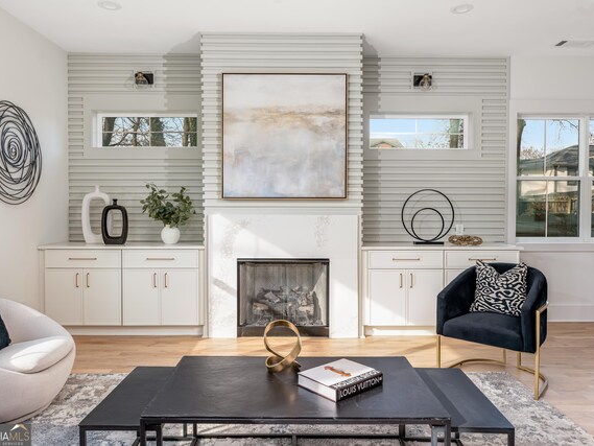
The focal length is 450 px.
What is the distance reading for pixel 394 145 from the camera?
4903 mm

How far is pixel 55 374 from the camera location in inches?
106

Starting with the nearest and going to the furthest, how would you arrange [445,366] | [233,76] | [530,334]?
[530,334] → [445,366] → [233,76]

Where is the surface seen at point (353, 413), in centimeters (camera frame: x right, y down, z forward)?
(22, 75, 178)

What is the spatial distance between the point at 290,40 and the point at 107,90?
2.05 metres

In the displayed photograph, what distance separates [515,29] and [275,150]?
2440 mm

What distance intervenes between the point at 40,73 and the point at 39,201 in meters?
1.21

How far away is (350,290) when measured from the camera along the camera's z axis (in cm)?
429

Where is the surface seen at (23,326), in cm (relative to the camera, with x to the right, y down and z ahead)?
(-184, 69, 303)

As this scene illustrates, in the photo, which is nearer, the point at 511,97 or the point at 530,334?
the point at 530,334

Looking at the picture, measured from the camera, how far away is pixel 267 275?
14.2 ft

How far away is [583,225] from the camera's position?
4950mm

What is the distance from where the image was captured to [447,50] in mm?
4639

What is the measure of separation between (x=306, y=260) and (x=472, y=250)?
1.61m

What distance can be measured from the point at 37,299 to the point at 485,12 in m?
4.74

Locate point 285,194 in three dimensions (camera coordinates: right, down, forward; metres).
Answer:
(-0.11, -0.27, 4.29)

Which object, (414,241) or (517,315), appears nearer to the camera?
(517,315)

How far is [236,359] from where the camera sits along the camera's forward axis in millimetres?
2396

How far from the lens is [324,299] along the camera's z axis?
4.32 m

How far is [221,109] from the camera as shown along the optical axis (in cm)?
426

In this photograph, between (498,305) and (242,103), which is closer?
(498,305)

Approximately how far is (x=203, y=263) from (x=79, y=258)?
3.81 feet

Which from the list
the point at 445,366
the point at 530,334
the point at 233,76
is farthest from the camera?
the point at 233,76
